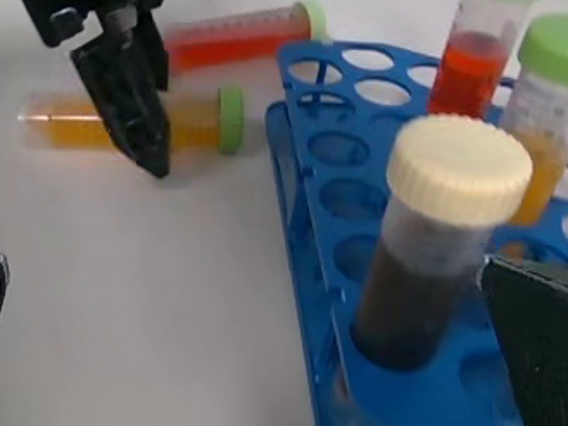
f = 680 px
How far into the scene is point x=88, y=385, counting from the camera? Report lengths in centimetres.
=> 24.2 centimetres.
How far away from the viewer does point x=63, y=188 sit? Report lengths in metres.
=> About 0.323 metres.
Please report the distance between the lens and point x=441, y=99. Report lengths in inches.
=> 12.9 inches, roughly.
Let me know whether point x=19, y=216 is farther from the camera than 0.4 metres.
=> no
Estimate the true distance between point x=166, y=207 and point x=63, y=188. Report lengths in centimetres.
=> It's about 5.3 centimetres.
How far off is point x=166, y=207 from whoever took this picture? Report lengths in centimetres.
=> 32.2 centimetres.
